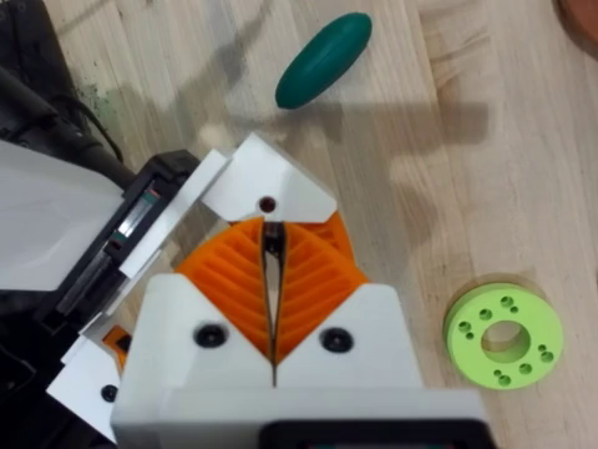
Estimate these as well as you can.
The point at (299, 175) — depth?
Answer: around 20.9 centimeters
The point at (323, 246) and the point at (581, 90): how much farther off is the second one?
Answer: around 19.8 centimeters
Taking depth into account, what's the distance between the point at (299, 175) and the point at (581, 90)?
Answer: around 26.8 centimeters
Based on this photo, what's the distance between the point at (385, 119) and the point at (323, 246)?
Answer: around 23.9 centimeters
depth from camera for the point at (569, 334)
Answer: around 40.0 centimeters
